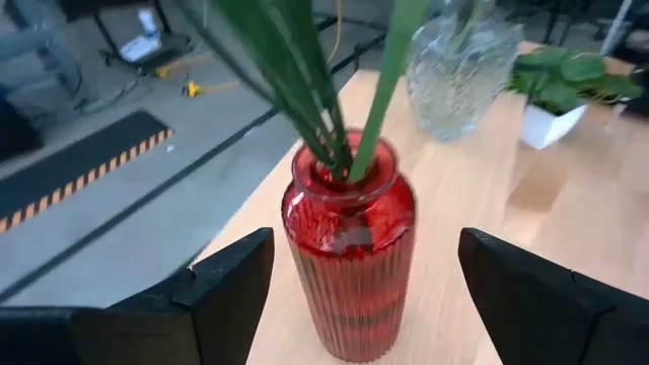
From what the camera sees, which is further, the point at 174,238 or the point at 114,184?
the point at 114,184

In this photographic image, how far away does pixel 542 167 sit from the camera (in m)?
0.472

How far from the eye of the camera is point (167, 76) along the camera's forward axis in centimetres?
272.1

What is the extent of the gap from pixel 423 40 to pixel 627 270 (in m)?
0.343

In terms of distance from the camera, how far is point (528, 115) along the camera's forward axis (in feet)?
1.558

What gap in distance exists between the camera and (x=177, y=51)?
2.918 metres

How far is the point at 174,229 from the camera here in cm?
160.6

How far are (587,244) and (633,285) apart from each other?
5.5cm

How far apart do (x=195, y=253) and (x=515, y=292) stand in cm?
159.4

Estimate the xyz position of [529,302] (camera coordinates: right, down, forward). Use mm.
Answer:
(45, 26, 72)

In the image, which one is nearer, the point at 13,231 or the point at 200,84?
the point at 13,231

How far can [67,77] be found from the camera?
2.450m

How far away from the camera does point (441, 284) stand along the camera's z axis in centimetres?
21.4

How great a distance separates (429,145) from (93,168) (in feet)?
7.361

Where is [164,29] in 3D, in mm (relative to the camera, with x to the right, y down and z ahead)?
(-1507, -1447, 3014)

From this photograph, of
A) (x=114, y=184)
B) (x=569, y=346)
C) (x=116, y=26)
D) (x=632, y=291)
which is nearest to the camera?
(x=569, y=346)

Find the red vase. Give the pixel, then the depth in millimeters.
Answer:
(350,259), 115 millimeters

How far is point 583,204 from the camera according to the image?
0.422 metres
